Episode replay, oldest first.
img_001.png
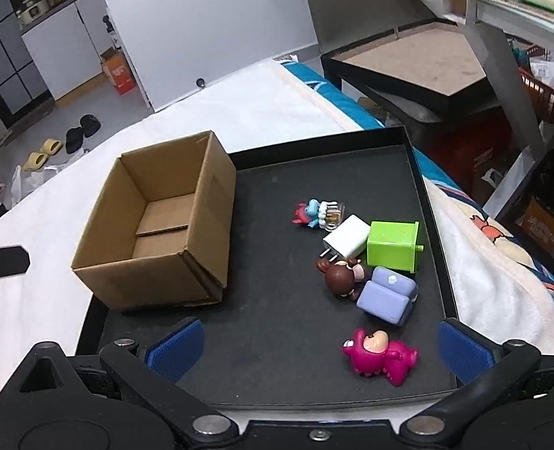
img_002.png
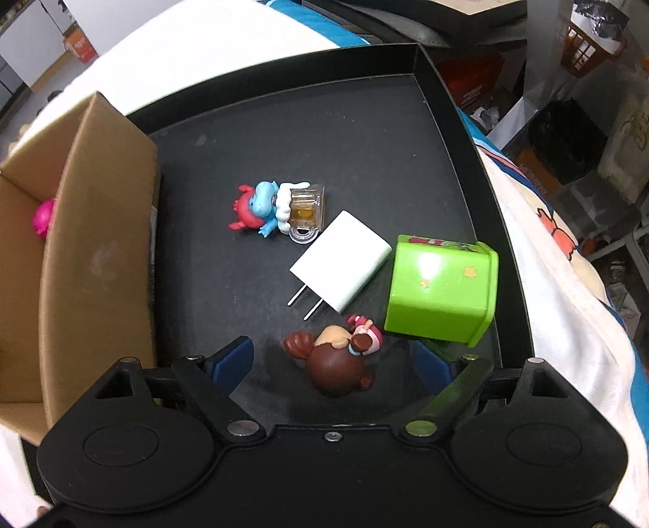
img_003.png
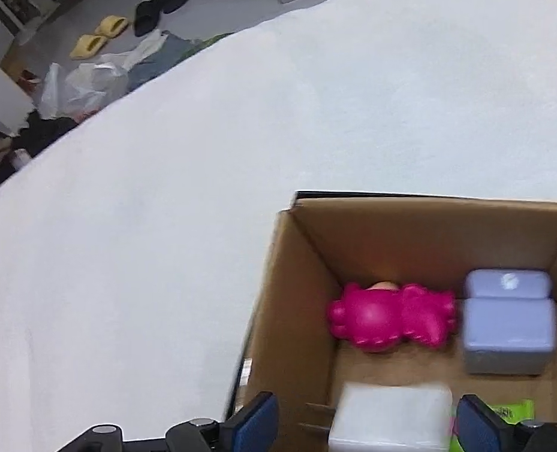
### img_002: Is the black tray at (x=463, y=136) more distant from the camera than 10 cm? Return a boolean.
True

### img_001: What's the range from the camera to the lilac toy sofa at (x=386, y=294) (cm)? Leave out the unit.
29.9

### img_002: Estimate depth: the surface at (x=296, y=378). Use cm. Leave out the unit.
16.2

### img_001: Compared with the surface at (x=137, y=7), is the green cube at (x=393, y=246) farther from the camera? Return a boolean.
False

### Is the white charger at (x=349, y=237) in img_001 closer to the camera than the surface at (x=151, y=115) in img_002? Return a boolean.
False

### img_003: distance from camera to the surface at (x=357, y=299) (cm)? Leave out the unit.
21.5

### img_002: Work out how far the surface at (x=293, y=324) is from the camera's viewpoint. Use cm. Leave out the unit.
16.9

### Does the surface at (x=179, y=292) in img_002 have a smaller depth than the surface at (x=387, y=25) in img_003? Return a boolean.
True

